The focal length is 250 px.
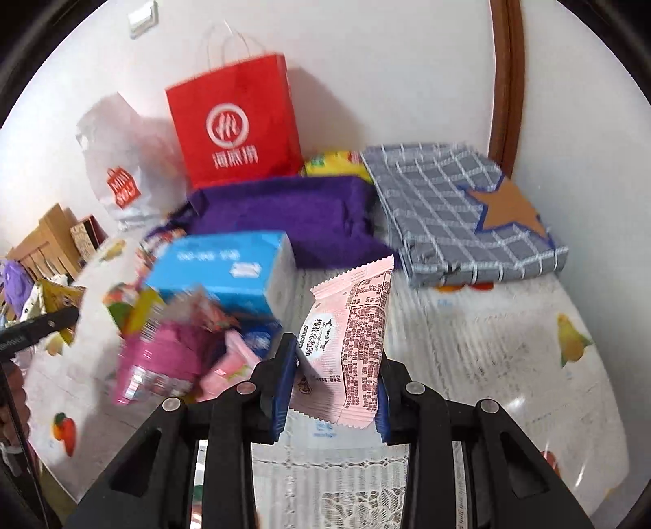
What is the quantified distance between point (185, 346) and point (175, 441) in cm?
13.6

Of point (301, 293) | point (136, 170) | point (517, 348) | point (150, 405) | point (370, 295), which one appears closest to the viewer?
point (370, 295)

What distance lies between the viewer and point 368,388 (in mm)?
85

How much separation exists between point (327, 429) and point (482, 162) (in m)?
0.477

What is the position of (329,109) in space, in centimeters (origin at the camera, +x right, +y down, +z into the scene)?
(-0.1, -34.8, 44.0)

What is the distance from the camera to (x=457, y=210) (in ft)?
1.077

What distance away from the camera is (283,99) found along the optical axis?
33.1 cm

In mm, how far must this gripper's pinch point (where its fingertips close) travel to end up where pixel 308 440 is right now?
88

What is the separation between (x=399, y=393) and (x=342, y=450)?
0.113 meters

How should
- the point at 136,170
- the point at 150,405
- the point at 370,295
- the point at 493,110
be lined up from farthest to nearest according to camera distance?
the point at 493,110 > the point at 136,170 > the point at 150,405 > the point at 370,295

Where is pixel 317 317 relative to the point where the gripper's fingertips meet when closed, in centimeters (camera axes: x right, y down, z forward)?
(-0.7, -1.7, -1.3)

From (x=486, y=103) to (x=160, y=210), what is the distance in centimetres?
77.4

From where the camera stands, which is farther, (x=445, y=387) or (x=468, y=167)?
(x=468, y=167)

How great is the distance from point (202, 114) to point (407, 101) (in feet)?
1.339

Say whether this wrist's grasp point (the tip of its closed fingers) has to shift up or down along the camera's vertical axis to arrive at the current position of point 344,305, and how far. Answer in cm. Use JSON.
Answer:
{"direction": "up", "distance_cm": 2.4}

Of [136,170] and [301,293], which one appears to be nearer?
[301,293]

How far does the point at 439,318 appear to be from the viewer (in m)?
0.227

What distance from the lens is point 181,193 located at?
0.453 meters

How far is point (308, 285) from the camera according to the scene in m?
0.276

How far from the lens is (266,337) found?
0.668 feet

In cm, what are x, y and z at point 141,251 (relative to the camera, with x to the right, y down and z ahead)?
(-24.1, -3.2, 25.4)

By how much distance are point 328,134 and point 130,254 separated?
0.475 m

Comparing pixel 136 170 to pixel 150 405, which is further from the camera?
pixel 136 170

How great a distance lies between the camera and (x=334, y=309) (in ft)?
0.373

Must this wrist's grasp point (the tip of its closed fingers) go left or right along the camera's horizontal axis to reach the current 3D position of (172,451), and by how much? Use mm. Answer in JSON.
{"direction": "left", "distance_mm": 42}

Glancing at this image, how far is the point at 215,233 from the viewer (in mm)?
372

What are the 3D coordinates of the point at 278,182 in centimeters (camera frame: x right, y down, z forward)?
(-9.4, -17.1, 42.9)
